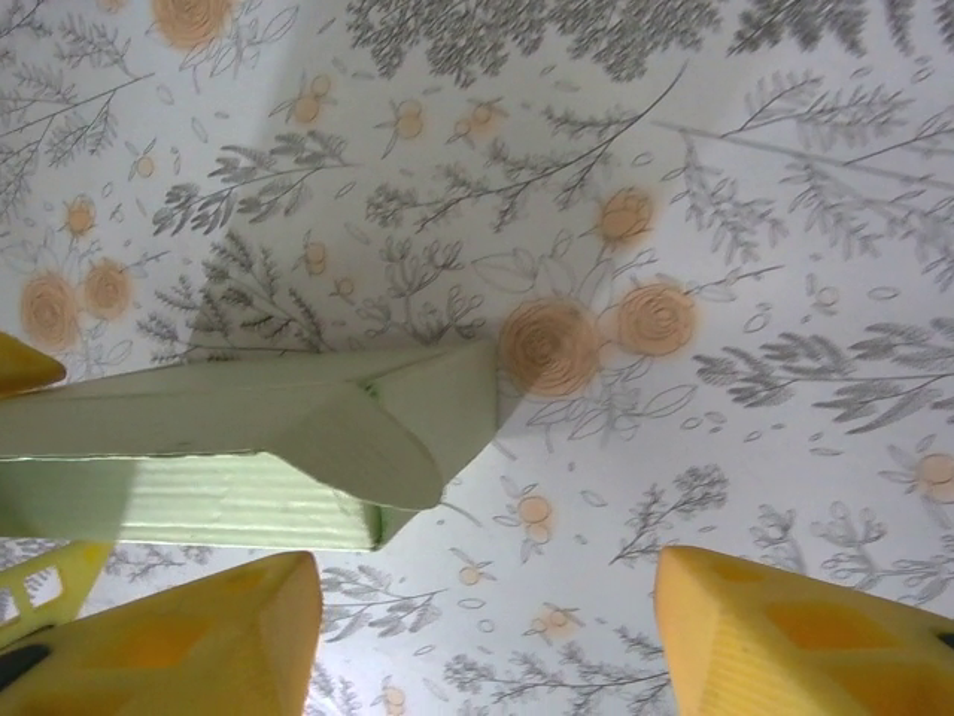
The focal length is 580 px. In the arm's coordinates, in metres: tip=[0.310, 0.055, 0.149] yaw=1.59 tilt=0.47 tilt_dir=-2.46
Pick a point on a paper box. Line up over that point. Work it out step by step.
Paper box: at (306, 451)
Where the gripper would land: (590, 423)
Error right in the picture ≈ -0.038 m
Error up in the picture ≈ 0.017 m, after correcting for the viewing angle (in raw pixels, the point is below the landing spot)
Picture right, in the arm's axes = (cos(yaw), sin(yaw)) = (cos(1.59), sin(1.59)) = (-0.019, 1.000)
Picture up, in the arm's axes = (-sin(yaw), cos(yaw)) = (-1.000, -0.019)
Move = error right * picture right + error up * picture up = -0.038 * (-0.019, 1.000) + 0.017 * (-1.000, -0.019) = (-0.016, -0.038) m
New position = tip + move = (0.310, 0.055) + (-0.016, -0.038) = (0.294, 0.017) m
Distance to move = sqrt((-0.016)^2 + (-0.038)^2) = 0.041 m
Lined up before the move (within 0.02 m)? 0.041 >= 0.02, so no
